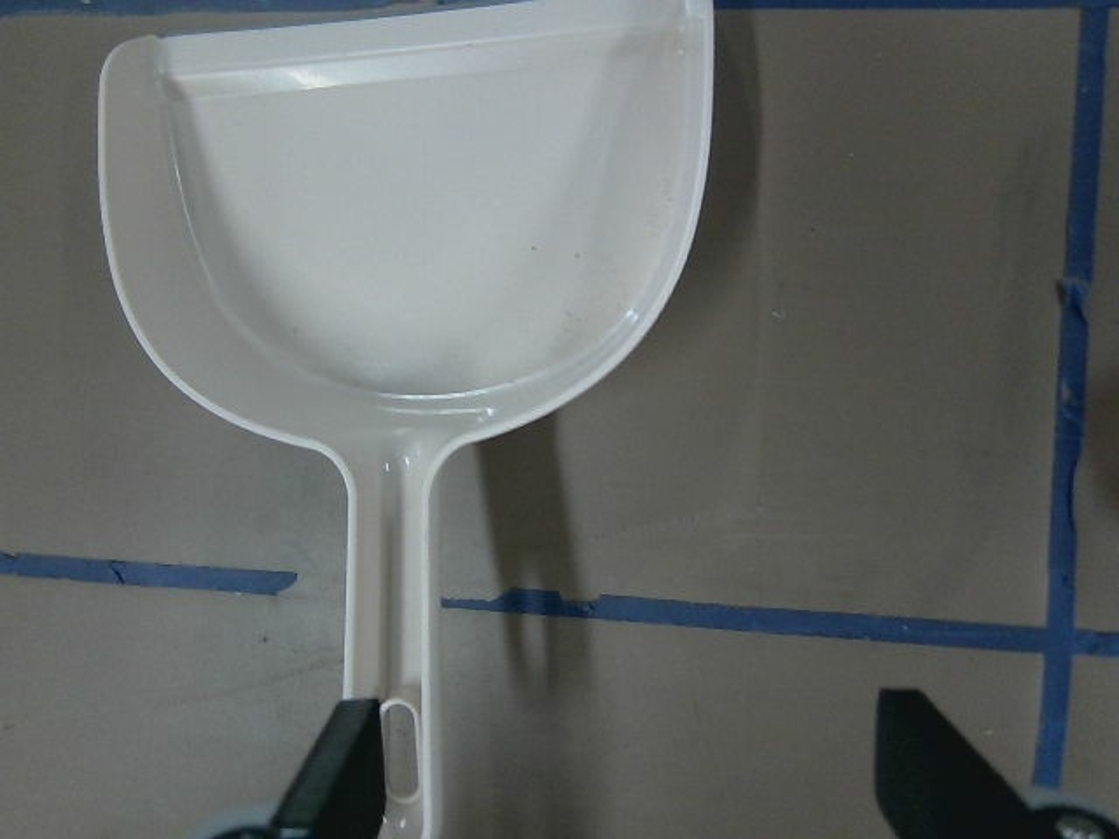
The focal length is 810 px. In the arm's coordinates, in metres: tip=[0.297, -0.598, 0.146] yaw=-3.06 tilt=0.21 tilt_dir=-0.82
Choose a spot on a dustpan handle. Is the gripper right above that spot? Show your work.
Dustpan handle: at (390, 568)
Where the gripper would land: (649, 592)
Error right in the picture ≈ -0.080 m
Error up in the picture ≈ 0.017 m
Picture right, in the arm's axes = (cos(yaw), sin(yaw)) = (cos(-3.06), sin(-3.06)) = (-0.997, -0.082)
Picture up, in the arm's axes = (-sin(yaw), cos(yaw)) = (0.082, -0.997)
Move = error right × picture right + error up × picture up = -0.080 × (-0.997, -0.082) + 0.017 × (0.082, -0.997) = (0.081, -0.010) m
Goal = tip + move = (0.297, -0.598) + (0.081, -0.010) = (0.378, -0.608) m
Distance to move = √(0.081² + (-0.010)²) = 0.082 m
Lined up (within 0.02 m)? 0.082 ≥ 0.02, so no
